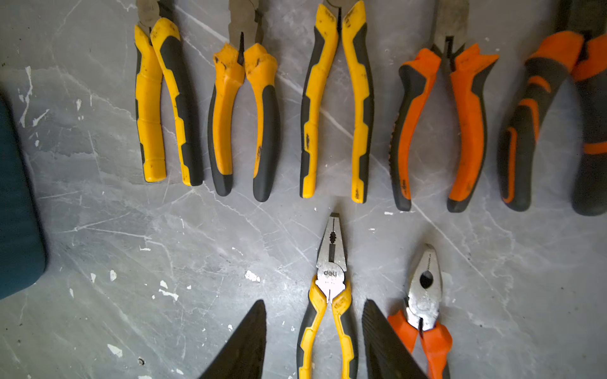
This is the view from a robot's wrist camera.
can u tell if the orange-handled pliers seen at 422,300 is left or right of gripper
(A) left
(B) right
(B)
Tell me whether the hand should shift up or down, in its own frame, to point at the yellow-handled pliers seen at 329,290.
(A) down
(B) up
(A)
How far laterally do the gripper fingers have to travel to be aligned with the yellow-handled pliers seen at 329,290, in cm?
right: 1.5 cm
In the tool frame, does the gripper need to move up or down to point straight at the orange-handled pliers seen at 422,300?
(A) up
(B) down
(B)
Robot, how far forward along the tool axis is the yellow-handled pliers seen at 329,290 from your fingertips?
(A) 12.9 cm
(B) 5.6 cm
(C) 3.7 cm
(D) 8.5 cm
(B)
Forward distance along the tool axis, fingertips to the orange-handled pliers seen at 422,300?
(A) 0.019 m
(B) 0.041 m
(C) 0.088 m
(B)
